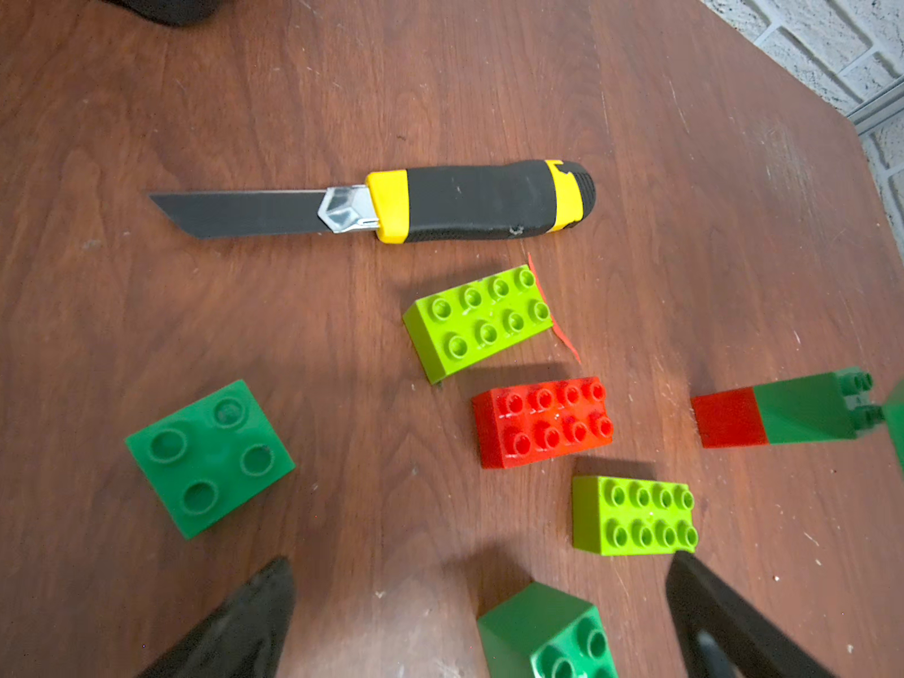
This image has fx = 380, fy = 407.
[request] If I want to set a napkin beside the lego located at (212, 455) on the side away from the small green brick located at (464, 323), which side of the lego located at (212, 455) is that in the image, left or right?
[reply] Left.
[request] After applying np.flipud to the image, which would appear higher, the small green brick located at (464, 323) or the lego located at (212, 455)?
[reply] The lego.
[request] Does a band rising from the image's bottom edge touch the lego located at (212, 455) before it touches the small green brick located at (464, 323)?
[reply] Yes.
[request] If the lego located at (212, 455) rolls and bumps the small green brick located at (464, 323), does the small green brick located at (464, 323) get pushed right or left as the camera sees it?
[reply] Right.
